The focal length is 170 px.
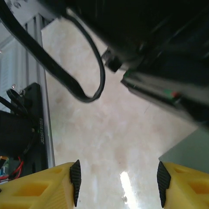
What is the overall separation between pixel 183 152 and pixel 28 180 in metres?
0.146

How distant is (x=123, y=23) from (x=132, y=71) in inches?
0.80

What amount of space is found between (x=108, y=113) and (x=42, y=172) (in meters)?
0.154

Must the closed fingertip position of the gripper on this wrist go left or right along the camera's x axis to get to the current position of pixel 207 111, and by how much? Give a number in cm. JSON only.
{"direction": "right", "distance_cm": 2.0}

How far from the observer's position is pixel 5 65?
42.0cm

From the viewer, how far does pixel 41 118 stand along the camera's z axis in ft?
0.942

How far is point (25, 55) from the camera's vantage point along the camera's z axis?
0.390 meters

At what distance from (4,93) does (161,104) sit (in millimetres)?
391

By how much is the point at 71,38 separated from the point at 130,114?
20.5cm

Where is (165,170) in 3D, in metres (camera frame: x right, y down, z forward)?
(0.029, 0.031, 0.077)

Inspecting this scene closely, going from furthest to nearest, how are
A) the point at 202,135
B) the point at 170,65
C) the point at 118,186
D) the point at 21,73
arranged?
the point at 21,73 > the point at 118,186 > the point at 202,135 > the point at 170,65

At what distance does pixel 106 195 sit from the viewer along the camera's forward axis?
0.191 meters

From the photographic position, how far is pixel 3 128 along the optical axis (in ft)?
0.759

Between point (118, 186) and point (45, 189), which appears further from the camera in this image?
point (118, 186)

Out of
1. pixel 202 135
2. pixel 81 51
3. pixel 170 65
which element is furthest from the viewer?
pixel 81 51

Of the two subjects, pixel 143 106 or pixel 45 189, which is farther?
pixel 143 106

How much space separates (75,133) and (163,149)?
0.410 ft

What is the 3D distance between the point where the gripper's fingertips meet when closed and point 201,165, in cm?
10.6

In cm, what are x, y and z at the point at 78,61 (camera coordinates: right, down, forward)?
(-4.3, -7.3, 29.5)

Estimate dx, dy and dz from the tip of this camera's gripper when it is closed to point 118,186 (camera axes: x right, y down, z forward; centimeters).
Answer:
(0.8, 5.5, 9.5)

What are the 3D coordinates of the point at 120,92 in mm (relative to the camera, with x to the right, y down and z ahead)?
(22, -17, 230)

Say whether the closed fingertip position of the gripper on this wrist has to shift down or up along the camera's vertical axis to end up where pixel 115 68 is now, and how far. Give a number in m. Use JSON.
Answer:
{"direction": "up", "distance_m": 0.055}

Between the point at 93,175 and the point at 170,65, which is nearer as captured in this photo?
the point at 170,65

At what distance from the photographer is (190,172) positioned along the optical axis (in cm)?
7.3

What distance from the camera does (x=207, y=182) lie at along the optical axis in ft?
0.214

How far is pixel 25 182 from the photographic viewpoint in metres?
0.071

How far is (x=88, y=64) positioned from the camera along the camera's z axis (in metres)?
0.281
